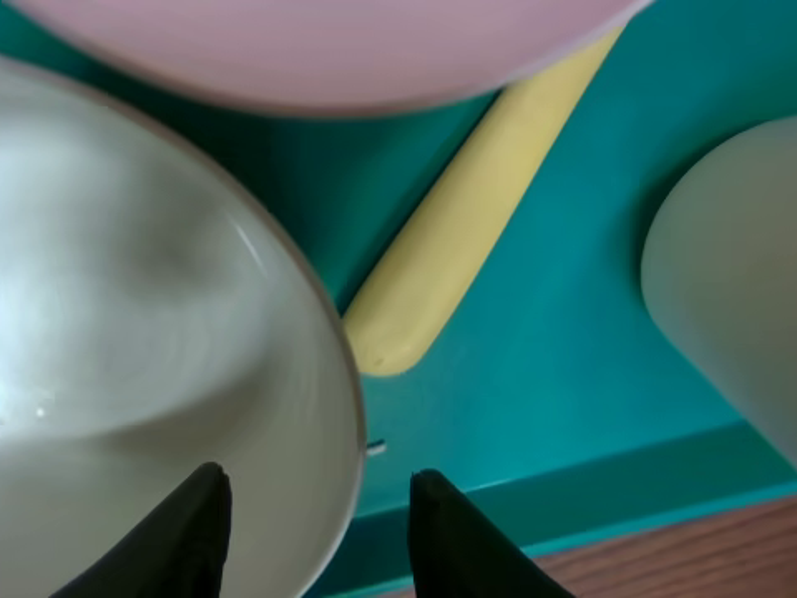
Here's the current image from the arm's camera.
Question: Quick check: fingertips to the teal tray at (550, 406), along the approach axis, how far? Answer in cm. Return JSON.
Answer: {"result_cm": 4.8}

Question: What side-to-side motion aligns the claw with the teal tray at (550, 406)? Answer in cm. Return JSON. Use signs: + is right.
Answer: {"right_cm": 6.3}

